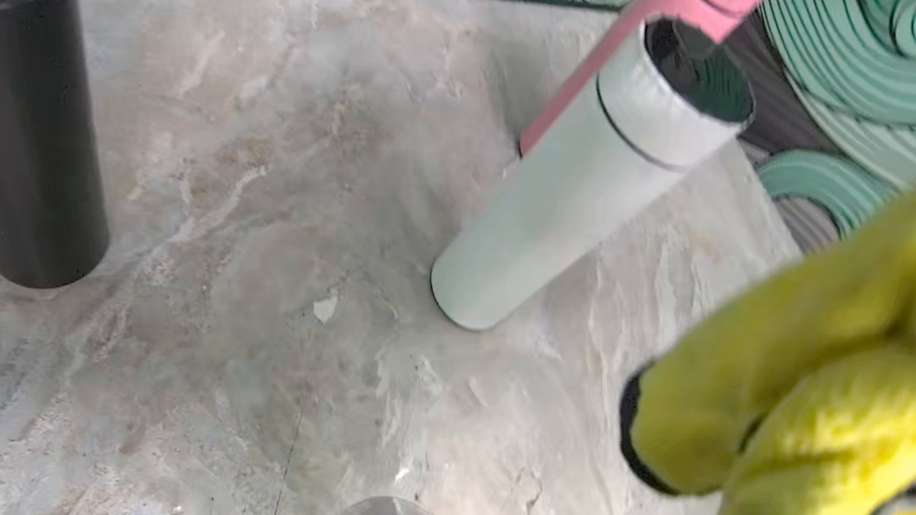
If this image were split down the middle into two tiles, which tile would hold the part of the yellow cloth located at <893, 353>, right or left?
right
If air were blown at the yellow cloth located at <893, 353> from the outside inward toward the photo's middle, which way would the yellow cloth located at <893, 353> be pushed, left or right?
left
